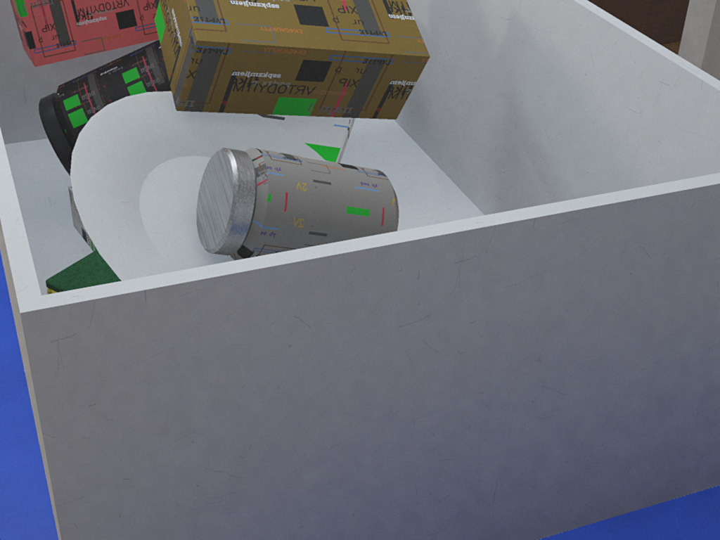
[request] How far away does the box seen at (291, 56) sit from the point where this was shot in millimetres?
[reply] 694 millimetres
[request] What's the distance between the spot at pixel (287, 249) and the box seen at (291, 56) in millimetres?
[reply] 143 millimetres
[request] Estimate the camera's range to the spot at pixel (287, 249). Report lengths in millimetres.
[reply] 633 millimetres
